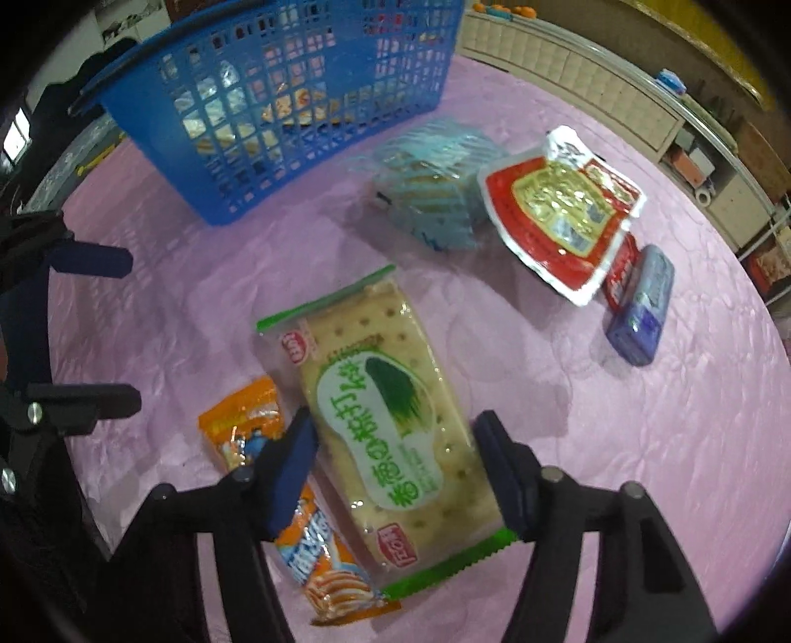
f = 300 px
For my lab report, what is the width of the cracker packet @ <408, 474>?
Answer:
About 52 millimetres.
Straight-line distance, the pink cover @ <613, 429> to the cracker packet @ <408, 474>?
Answer:
About 95 millimetres.
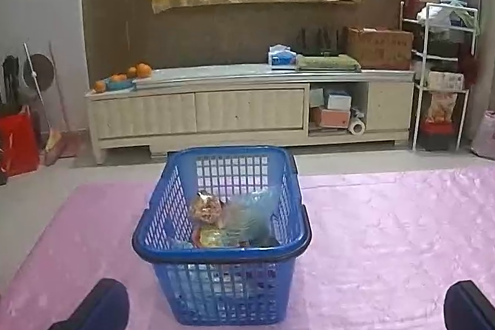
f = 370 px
For my lab report, what is the width of the blue plastic basket?
Answer:
About 174 millimetres.
